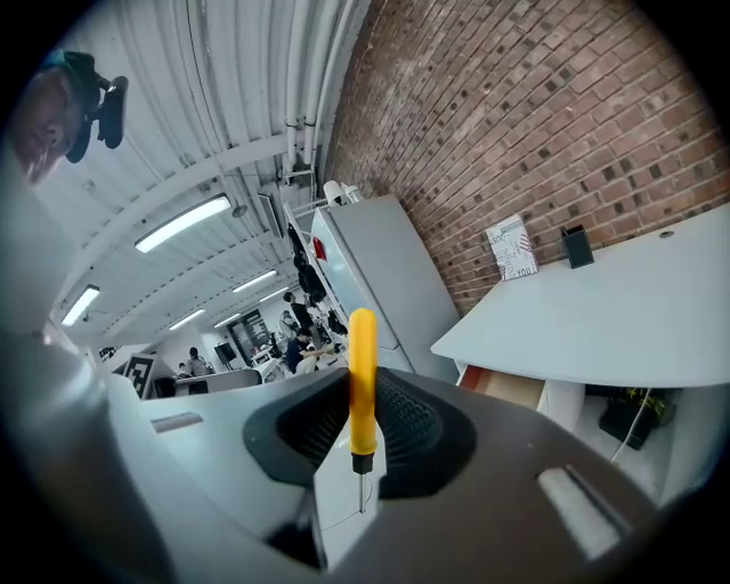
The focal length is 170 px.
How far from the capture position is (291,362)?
104.95 inches

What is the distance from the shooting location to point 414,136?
0.787 m

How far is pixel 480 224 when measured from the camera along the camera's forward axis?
0.751 meters

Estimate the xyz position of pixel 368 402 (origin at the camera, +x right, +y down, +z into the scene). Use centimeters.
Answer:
(0.3, 7.7, 10.0)

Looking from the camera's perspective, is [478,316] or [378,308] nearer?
[478,316]

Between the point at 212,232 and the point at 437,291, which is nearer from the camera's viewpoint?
the point at 437,291

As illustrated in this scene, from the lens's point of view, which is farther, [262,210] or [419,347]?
[262,210]

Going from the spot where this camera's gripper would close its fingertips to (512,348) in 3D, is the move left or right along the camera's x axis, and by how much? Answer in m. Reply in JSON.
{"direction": "right", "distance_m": 0.375}

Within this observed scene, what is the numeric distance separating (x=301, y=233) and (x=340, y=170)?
85.4 cm

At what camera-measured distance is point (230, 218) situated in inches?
85.05

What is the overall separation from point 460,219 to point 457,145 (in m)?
0.387

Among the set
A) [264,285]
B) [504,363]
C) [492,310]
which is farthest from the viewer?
[264,285]

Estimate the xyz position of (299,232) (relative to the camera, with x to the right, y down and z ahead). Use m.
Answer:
(-0.545, -0.446, 1.367)

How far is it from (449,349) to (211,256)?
3824 millimetres

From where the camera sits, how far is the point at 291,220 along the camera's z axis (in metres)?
1.373

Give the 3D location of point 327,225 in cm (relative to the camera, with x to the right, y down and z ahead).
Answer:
(-18.8, -31.2, 86.2)

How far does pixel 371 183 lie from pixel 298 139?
95.1 centimetres

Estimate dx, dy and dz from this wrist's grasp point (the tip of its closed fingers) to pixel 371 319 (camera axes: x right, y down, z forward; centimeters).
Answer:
(1.2, -3.0, 0.5)

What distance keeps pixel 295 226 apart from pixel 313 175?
0.974 metres

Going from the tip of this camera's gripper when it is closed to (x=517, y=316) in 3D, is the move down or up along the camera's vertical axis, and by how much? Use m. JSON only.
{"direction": "down", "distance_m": 0.046}

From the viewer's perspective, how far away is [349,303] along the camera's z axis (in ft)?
3.691

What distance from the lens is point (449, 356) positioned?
459 mm

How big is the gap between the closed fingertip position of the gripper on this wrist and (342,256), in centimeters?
79.0

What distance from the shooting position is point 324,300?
7.190 ft

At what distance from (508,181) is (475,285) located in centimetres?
60.8

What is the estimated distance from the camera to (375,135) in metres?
1.001

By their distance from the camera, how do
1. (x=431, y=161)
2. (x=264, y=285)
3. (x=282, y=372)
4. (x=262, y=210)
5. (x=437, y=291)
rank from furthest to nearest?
(x=264, y=285) → (x=262, y=210) → (x=282, y=372) → (x=437, y=291) → (x=431, y=161)
